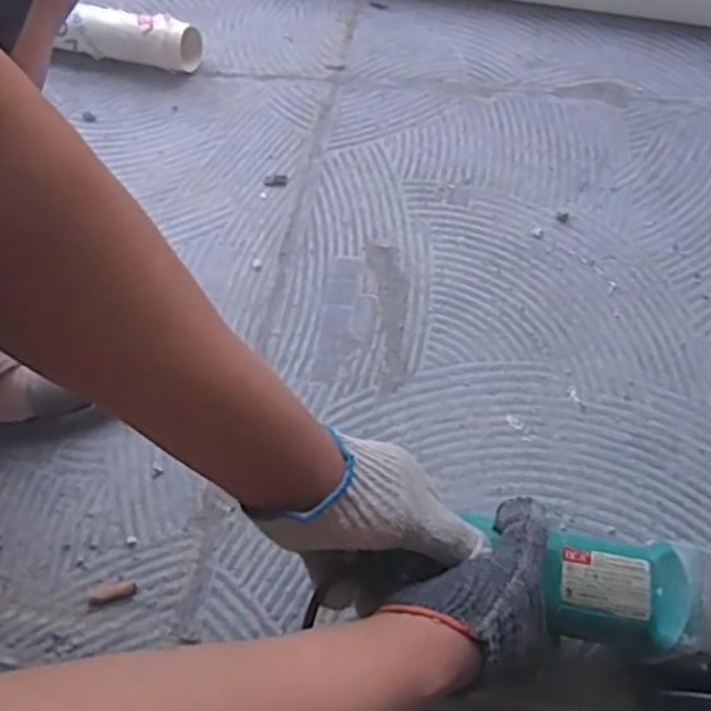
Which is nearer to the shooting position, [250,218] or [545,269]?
[545,269]

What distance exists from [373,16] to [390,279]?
14.93 inches

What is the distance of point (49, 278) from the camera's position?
1.067 ft

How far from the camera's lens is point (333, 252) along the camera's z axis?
706 millimetres

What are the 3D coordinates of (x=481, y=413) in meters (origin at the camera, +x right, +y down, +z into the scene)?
(0.103, 0.046, 0.610)

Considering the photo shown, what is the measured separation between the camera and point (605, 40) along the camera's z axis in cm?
80.2

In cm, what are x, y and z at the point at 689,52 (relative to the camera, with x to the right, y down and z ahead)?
(36.5, -33.1, 77.4)

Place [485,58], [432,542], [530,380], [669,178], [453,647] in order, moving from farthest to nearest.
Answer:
[485,58], [669,178], [530,380], [432,542], [453,647]

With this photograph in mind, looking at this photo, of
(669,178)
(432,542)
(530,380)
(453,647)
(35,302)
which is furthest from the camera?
(669,178)

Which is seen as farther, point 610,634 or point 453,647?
point 610,634

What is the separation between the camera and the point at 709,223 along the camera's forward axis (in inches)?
26.28

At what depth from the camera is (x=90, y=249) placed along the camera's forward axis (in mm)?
322

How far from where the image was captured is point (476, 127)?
761mm

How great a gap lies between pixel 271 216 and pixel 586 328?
31.9cm

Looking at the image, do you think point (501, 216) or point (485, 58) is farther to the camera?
point (485, 58)

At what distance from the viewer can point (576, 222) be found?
0.686 m

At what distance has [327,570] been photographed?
0.473 m

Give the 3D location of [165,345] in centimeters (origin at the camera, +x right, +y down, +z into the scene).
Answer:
(-8.5, -0.5, 35.3)

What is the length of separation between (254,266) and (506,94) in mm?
328

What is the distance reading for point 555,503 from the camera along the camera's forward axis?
1.871 feet

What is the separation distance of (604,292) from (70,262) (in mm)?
470

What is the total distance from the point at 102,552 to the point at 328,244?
1.052 ft

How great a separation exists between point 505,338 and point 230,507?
26.1 centimetres
